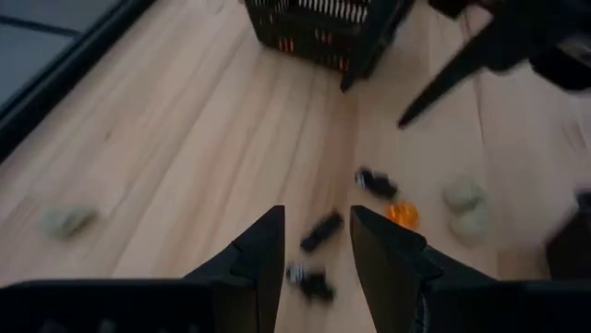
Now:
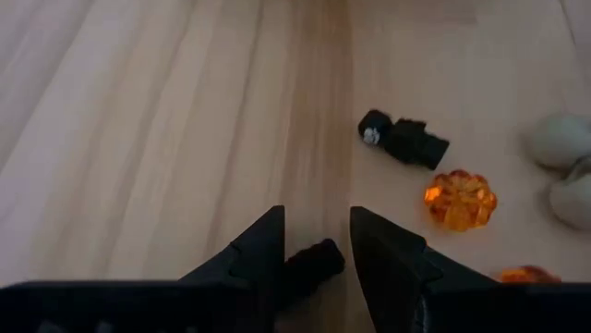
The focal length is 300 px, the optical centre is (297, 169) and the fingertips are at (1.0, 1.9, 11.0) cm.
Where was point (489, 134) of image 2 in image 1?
[424, 186]
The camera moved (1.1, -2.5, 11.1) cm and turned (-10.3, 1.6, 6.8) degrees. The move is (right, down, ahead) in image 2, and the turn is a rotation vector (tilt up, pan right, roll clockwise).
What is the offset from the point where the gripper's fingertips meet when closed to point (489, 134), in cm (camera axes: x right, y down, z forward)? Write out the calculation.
Same point in image 1: (424, 186)
Lens distortion: small
Corrected for the turn = (424, 186) rotated by (10.3, -1.6, -6.8) degrees = (413, 117)
Disparity in x = 413 − 489 = -76 px
Pixels from centre = 413 − 297 = 116 px
Depth = (focal length × move right − pixels from centre × move ahead) / disparity = (300 × 1.1 − 116 × 11.1) / (-76) = (330 − 1287.6) / (-76) = -957.6 / (-76) = 12.6 cm
Right of the camera = (x − centre x) × depth / focal length = (489 − 297) × 12.6 / 300 = 8.1 cm
Down from the camera = (y − centre y) × depth / focal length = (134 − 169) × 12.6 / 300 = -1.5 cm
Offset = (right, down, depth) − fingertips = (8.1, -1.5, 12.6) − (1.0, 1.9, 11.0) = (7.1, -3.4, 1.6) cm
Is that point where the fingertips would close? no
